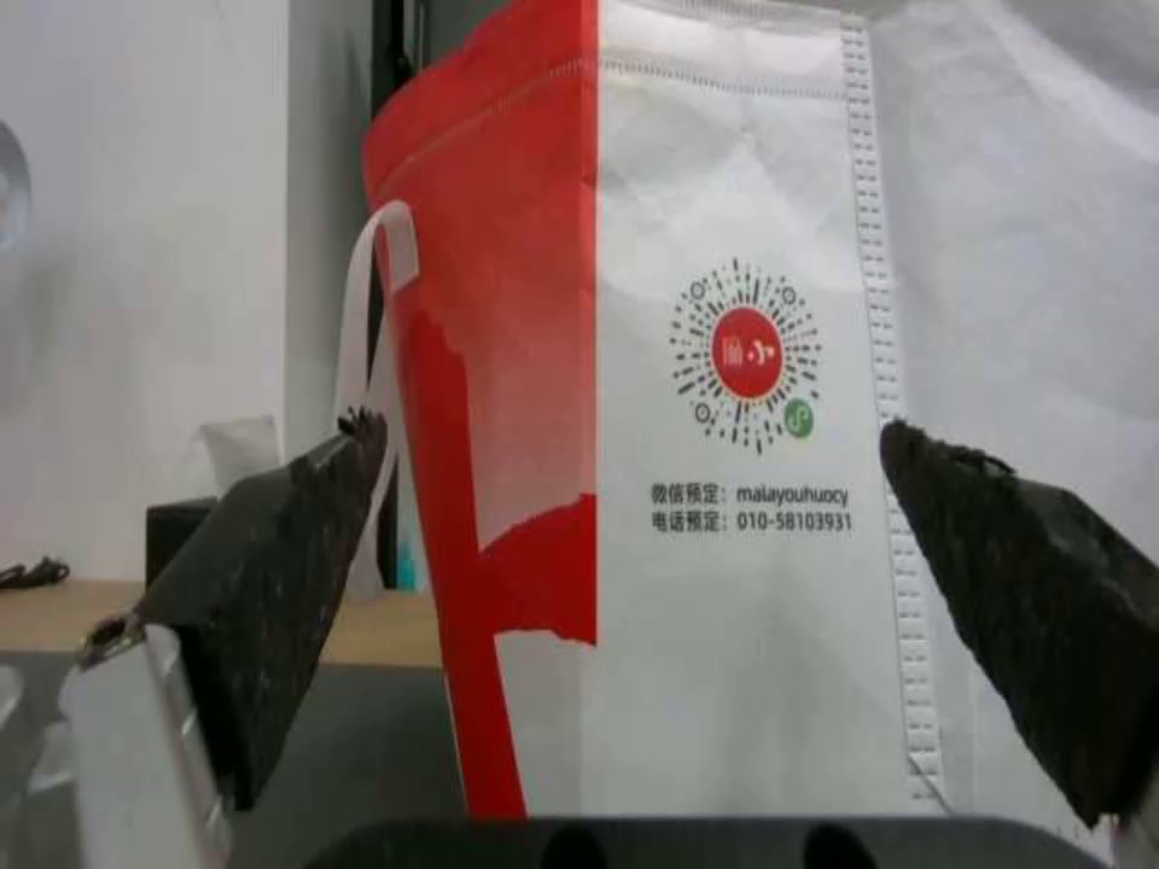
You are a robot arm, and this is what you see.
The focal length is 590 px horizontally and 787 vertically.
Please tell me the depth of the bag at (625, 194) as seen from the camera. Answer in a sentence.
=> The estimated depth of the bag at (625, 194) from the camera is 7.4 inches.
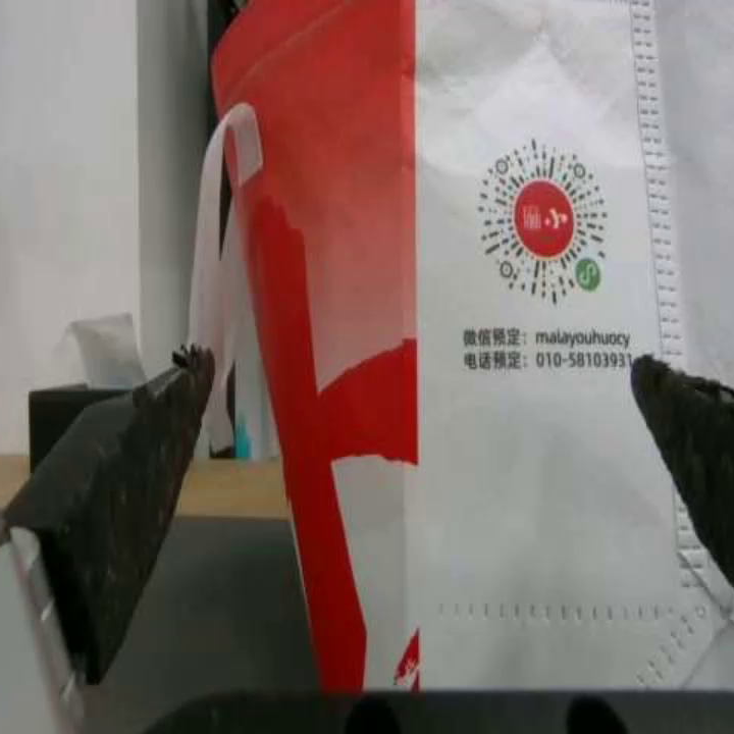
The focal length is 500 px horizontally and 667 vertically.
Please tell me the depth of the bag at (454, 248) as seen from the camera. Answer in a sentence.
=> The estimated depth of the bag at (454, 248) from the camera is 7.0 inches.
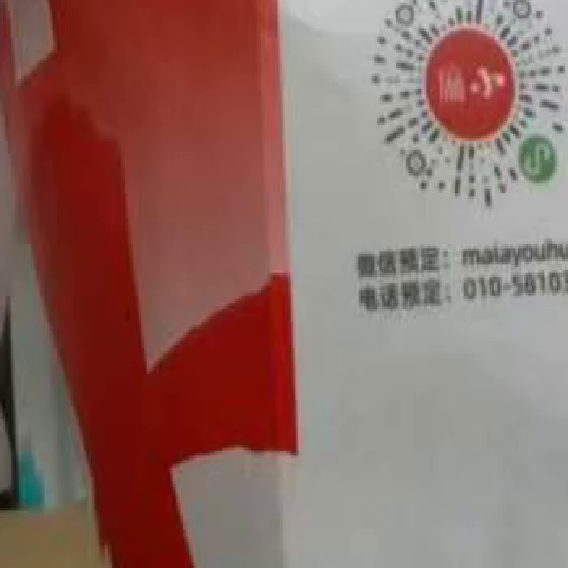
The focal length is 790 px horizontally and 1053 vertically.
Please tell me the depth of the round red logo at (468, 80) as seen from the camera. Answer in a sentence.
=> The estimated depth of the round red logo at (468, 80) from the camera is 7.7 inches.
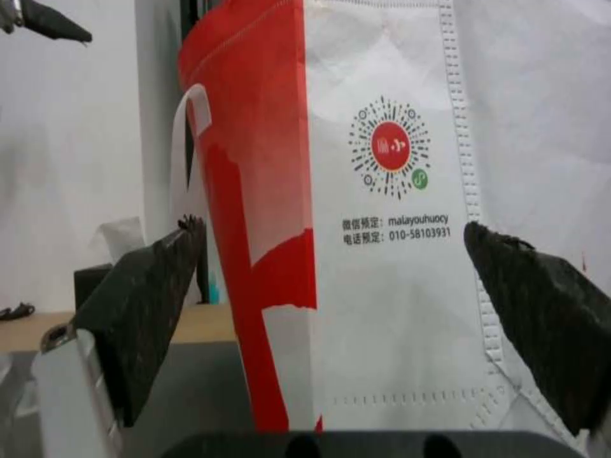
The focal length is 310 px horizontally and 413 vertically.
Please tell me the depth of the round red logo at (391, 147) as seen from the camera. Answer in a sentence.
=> The estimated depth of the round red logo at (391, 147) from the camera is 7.0 inches.
